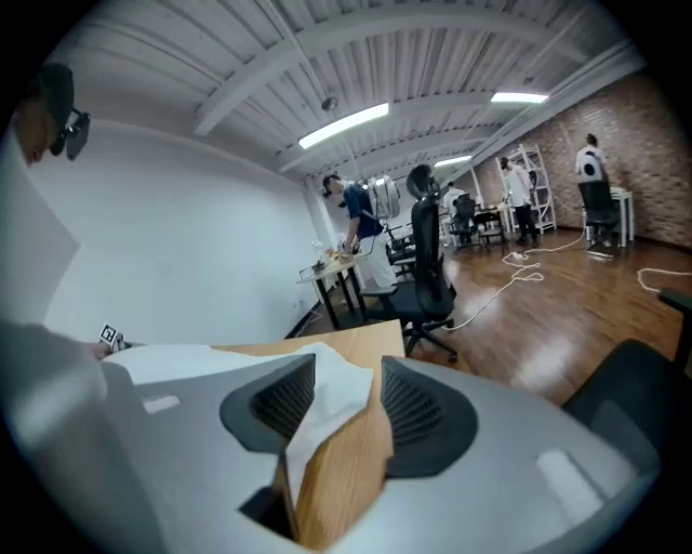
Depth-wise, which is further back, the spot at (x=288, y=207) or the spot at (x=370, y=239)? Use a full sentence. Of the spot at (x=288, y=207) and the spot at (x=370, y=239), the one sitting further away is the spot at (x=288, y=207).
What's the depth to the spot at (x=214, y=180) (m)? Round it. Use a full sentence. In this image, the depth of the spot at (x=214, y=180) is roughly 1.4 m.
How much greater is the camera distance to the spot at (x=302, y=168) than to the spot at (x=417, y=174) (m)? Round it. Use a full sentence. Behind the spot at (x=417, y=174), at a greater camera distance, sits the spot at (x=302, y=168), by 2.5 m.
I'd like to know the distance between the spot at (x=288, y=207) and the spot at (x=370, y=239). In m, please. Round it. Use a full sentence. The spot at (x=288, y=207) and the spot at (x=370, y=239) sit about 2.1 m from each other.
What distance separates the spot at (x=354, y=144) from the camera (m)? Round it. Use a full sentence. The range from the camera to the spot at (x=354, y=144) is 2.9 m.
